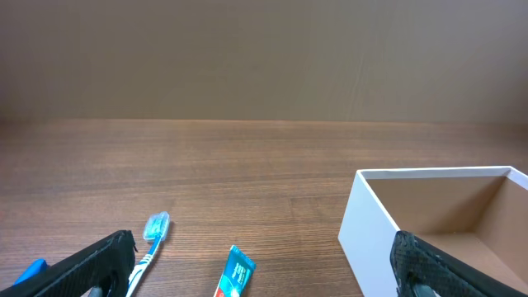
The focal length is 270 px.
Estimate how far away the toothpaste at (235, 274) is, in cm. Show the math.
True size ~ 2.8 cm
Edge pixels: (223, 270), (249, 279)
Size in pixels = sqrt((249 - 223)**2 + (279 - 270)**2) = 28 px
Depth = focal length * true size / size in pixels = 270 * 2.8 / 28 = 27.0 cm
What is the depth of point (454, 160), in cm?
51.2
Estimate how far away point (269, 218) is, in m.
0.35
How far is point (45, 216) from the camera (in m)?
0.33
